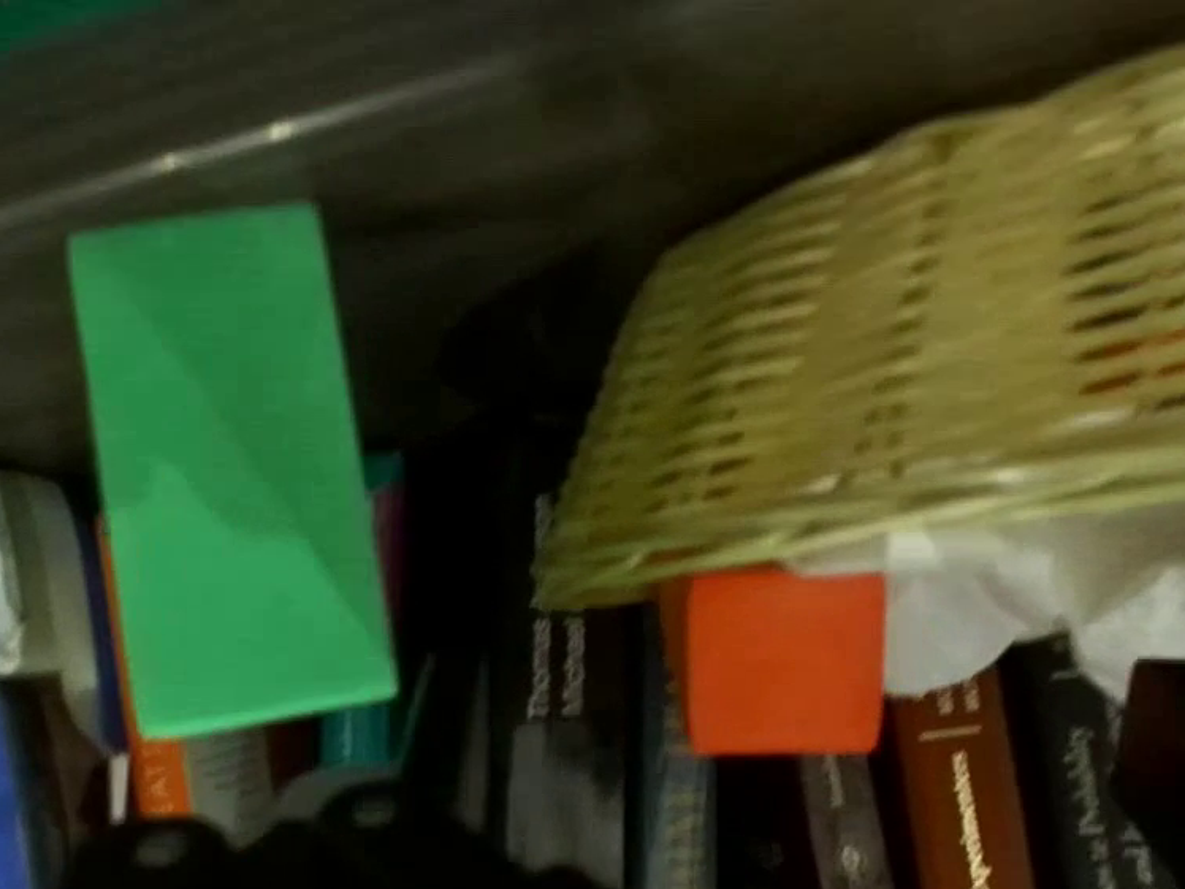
Q: What's the green block near (227, 476)'s width?
[1] 2 cm
[2] 4 cm
A: [2]
Q: Which would the camera see as farther away: the wicker basket or the orange block near (784, 664)?
[1] the wicker basket
[2] the orange block
A: [2]
Q: Measure longest side of the green block near (227, 476).
[1] 11 cm
[2] 17 cm
[3] 27 cm
[4] 8 cm
A: [4]
Q: Estimate depth: the green block near (227, 476).
[1] 17 cm
[2] 28 cm
[3] 48 cm
A: [1]
